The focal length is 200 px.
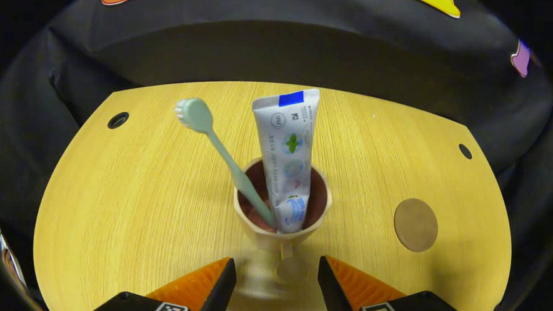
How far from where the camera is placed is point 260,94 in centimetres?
36.6

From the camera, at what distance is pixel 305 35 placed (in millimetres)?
287

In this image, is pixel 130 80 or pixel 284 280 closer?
pixel 284 280

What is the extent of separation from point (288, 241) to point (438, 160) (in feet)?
1.173

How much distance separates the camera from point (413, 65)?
0.298 meters

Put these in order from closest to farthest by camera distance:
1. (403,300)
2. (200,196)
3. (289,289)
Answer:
1. (403,300)
2. (289,289)
3. (200,196)

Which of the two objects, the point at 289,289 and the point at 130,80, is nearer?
the point at 289,289

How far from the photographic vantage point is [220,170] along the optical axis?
25.0 cm

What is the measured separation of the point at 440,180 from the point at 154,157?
18.51 inches

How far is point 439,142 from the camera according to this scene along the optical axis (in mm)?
332

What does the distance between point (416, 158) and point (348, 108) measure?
16.3cm

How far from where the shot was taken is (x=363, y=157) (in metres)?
0.276

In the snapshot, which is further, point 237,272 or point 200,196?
point 200,196

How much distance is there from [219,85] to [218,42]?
0.353 ft

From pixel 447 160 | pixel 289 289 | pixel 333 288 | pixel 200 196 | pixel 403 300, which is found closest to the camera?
pixel 403 300

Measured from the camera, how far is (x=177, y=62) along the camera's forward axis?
1.104 ft

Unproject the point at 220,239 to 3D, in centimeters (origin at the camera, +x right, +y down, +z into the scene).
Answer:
(-6.2, 10.1, 19.2)

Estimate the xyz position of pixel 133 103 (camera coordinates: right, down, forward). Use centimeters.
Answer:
(-31.2, -14.3, 34.5)

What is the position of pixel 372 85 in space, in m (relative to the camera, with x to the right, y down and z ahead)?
(0.200, -0.177, 0.368)

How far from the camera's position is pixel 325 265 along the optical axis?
0.121 meters

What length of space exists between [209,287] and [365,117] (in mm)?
367

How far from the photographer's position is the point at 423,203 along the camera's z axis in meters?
0.227

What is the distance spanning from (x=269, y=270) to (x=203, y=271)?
90 mm
